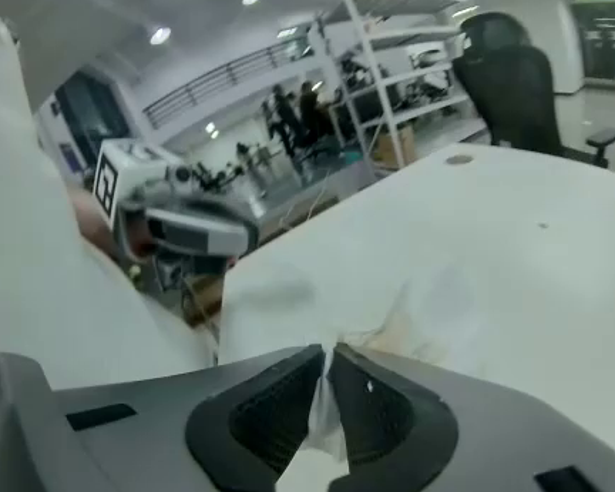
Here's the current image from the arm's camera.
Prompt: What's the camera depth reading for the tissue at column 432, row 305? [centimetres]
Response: 17.2 cm.

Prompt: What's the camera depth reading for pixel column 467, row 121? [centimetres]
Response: 236.0 cm.

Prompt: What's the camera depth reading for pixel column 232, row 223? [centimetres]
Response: 19.0 cm.

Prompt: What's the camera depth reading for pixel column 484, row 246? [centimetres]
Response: 18.7 cm.

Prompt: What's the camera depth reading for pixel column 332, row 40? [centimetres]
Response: 171.9 cm.

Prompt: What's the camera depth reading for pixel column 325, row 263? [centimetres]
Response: 29.6 cm.

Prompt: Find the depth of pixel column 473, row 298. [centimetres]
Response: 15.5 cm.

